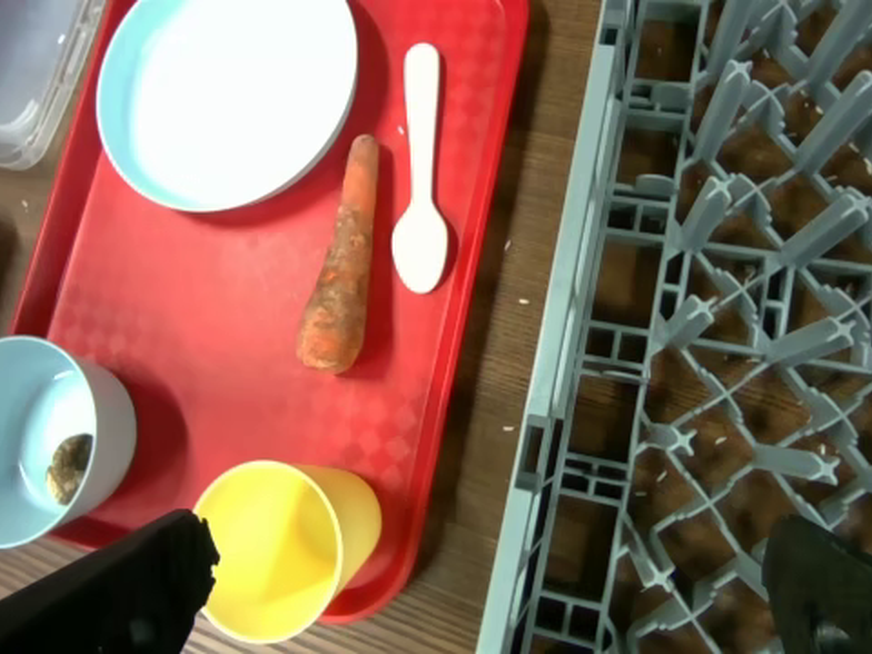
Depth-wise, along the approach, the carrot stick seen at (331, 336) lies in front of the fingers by 21.6 cm.
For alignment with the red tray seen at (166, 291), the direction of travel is left.
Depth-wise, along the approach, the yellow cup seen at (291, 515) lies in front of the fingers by 16.8 cm.
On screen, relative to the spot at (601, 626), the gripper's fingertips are higher.
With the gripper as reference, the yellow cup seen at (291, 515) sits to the left.
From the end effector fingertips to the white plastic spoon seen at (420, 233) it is 27.4 cm.
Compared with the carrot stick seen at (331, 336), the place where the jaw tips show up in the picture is lower.
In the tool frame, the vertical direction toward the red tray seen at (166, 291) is down.
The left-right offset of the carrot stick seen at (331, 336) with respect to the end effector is 8.5 cm left.
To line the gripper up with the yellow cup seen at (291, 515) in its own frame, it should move 10.3 cm left and 14.8 cm down.
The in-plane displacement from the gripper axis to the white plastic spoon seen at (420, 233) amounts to 4.0 cm left and 2.5 cm down.
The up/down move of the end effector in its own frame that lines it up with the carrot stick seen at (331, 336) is 6.7 cm down.
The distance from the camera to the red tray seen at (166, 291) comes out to 38.3 cm.
